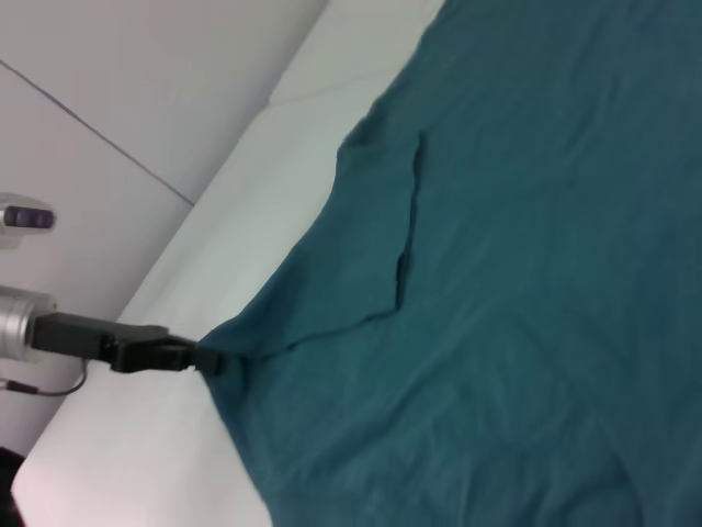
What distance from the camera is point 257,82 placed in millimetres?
995

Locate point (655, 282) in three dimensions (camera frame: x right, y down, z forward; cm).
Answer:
(14.4, 0.8, 32.3)

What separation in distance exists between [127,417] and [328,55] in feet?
1.670

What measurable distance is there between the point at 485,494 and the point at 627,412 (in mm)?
79

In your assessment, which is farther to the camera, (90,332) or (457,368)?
(90,332)

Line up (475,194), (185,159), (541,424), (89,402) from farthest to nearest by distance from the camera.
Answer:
1. (185,159)
2. (89,402)
3. (475,194)
4. (541,424)

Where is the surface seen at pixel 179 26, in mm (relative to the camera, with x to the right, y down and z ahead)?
(-244, -328, 919)

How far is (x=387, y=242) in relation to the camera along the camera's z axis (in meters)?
0.506

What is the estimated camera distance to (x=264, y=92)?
3.293ft

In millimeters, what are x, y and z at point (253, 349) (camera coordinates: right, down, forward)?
(-86, 69, 552)

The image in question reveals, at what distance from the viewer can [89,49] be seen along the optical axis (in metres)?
0.861

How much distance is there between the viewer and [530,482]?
0.311 m

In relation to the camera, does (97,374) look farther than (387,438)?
Yes

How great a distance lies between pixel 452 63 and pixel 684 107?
270 millimetres

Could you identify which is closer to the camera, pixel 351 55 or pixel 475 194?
pixel 475 194

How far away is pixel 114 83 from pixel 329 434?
0.646 m

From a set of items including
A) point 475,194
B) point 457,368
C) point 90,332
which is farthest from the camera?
point 90,332

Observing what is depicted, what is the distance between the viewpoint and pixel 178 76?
92.9cm

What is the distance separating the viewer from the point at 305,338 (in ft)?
1.694

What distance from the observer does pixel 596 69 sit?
0.453 m

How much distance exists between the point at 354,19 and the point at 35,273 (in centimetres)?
53.0

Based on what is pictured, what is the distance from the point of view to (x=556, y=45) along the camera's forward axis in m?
0.503

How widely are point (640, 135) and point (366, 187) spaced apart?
9.59 inches
